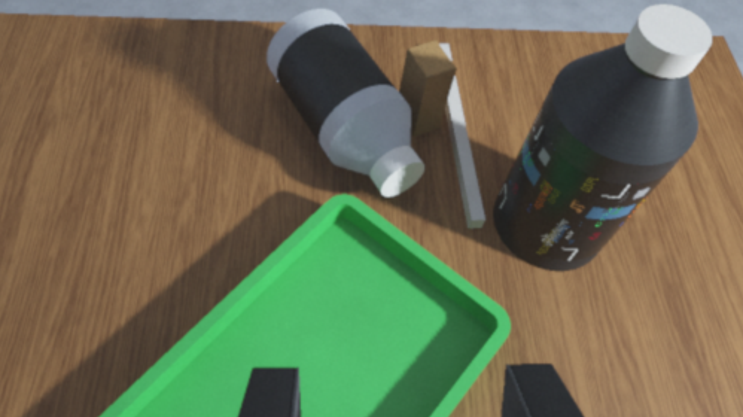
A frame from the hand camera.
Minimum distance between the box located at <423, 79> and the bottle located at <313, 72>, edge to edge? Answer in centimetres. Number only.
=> 0.9
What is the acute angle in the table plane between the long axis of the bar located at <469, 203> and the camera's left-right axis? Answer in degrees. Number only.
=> 85
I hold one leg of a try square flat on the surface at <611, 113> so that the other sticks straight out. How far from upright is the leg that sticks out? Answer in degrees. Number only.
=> 56
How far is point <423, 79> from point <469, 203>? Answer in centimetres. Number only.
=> 8.1
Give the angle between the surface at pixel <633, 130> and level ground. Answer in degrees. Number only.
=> 56
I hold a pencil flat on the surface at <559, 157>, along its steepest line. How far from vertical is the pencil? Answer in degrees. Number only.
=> 0
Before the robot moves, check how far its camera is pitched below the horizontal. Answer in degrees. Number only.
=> 58
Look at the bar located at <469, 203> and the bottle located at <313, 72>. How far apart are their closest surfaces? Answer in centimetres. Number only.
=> 3.3
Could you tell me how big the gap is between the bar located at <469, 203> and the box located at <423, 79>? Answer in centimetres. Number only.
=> 0.7
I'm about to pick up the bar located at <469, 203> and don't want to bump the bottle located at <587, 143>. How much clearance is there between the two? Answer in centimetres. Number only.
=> 0.9
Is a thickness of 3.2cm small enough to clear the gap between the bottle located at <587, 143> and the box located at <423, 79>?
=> Yes
